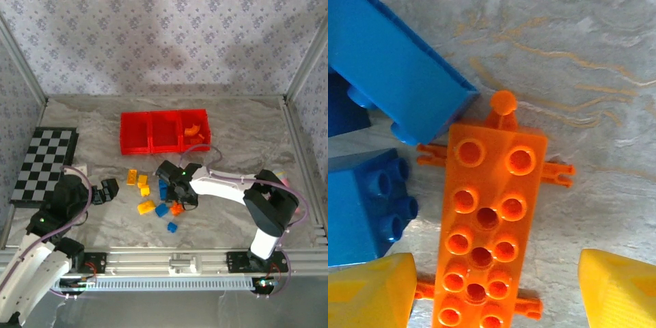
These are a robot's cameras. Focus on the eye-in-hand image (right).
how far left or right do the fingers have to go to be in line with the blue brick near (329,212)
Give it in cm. The lateral offset of the blue brick near (329,212) from the gripper fingertips is 5.2cm left.
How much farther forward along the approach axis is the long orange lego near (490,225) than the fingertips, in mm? Along the tool axis, the long orange lego near (490,225) sits beyond the tool tip by 6mm.
